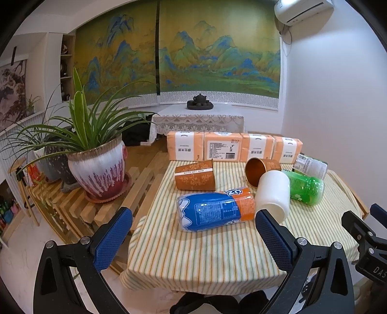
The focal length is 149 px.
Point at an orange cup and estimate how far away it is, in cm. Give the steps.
Pixel: (195, 174)
Edge pixels: (174, 179), (214, 175)
Size in pixels = √((214 − 174)² + (179 − 175)²) = 40 px
Actual size ≈ 8.5 cm
Distance from the camera = focal length × actual size ÷ size in pixels = 149 × 8.5 ÷ 40 = 31.7 cm
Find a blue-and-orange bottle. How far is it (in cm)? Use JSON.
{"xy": [215, 208], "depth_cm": 22.0}
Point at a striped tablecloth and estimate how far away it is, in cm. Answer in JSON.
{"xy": [205, 261], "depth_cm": 19.4}
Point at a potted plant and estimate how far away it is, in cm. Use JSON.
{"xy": [97, 169], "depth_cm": 26.3}
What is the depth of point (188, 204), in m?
0.218
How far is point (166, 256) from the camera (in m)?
0.201
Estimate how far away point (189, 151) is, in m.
0.450
